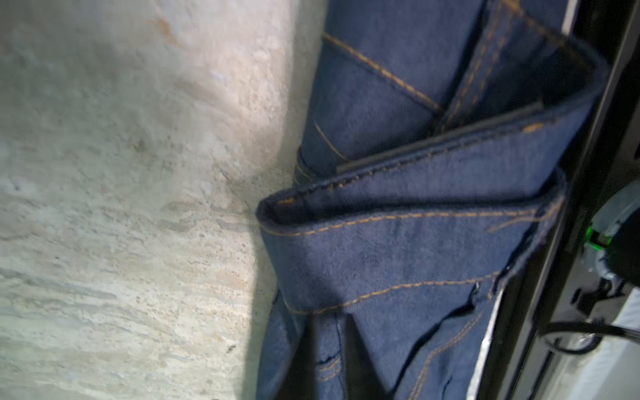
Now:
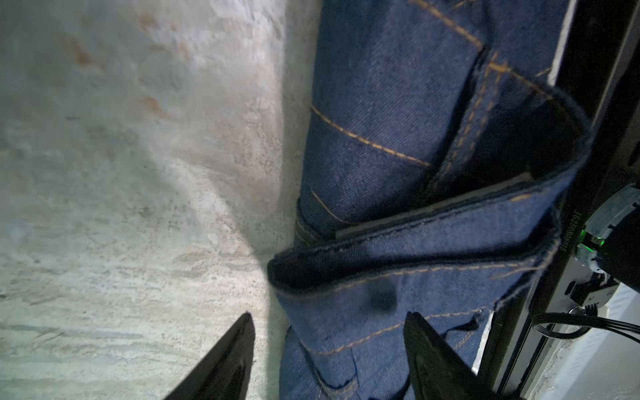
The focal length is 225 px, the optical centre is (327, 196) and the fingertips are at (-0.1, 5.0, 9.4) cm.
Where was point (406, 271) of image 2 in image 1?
[398, 215]
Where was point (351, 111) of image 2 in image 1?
[363, 28]
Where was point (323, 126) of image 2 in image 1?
[332, 48]
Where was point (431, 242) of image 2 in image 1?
[437, 182]
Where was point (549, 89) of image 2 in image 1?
[561, 35]
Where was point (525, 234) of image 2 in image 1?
[535, 185]
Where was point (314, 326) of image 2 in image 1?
[297, 277]
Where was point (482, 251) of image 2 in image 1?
[488, 200]
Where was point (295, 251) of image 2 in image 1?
[291, 190]
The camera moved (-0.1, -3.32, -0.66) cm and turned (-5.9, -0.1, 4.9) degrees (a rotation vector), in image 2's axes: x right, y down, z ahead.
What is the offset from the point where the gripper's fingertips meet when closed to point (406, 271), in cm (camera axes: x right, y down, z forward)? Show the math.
Match in image 1: (398, 215)
Lens distortion: small
Without the rotation = (398, 215) rotated by (5.9, 0.1, -4.9) degrees = (399, 186)
Disparity in y = 186 - 271 = -85 px
Pixels from centre = 186 - 196 = -10 px
Depth = (focal length * move down - pixels from centre * move ahead) / disparity = (225 * (-3.32) - (-10) * (-0.66)) / (-85) = (-747 - 6.6) / (-85) = -753.6 / (-85) = 8.9 cm
Right of the camera ≈ 3.1 cm
Down from the camera ≈ 2.8 cm
From the fingertips = (right, down, depth) - fingertips = (3.1, 2.8, 8.9) - (-0.1, 5.0, 9.4) = (3.2, -2.2, -0.5) cm
Between the fingers? no
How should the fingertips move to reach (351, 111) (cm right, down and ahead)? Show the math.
Match in image 1: (363, 28)
Lens distortion: small
Without the rotation = (363, 28) rotated by (5.9, 0.1, -4.9) degrees = (350, -14)
Disparity in y = -14 - 111 = -125 px
Pixels from centre = -14 - 196 = -210 px
Depth = (focal length * move down - pixels from centre * move ahead) / disparity = (225 * (-3.32) - (-210) * (-0.66)) / (-125) = (-747 - 138.6) / (-125) = -885.6 / (-125) = 7.1 cm
Right of the camera ≈ 0.8 cm
Down from the camera ≈ -2.5 cm
From the fingertips = (right, down, depth) - fingertips = (0.8, -2.5, 7.1) - (-0.1, 5.0, 9.4) = (0.9, -7.5, -2.3) cm
Between the fingers? no
